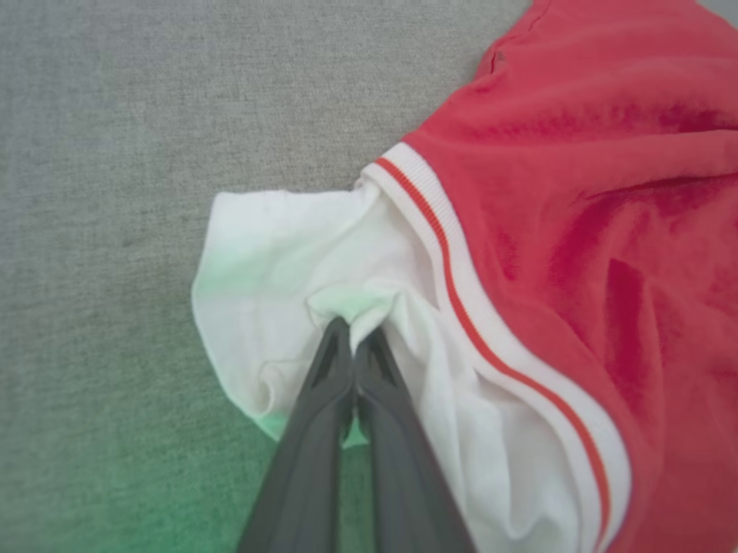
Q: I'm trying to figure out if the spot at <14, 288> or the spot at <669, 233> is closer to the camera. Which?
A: The spot at <14, 288>
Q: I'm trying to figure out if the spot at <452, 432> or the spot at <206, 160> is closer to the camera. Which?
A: The spot at <452, 432>
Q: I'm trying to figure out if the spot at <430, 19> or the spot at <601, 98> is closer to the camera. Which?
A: The spot at <601, 98>
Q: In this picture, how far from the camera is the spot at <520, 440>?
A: About 10.2 cm
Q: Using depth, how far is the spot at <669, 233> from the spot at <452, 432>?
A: About 11.6 cm
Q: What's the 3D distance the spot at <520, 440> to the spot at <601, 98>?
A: About 12.9 cm
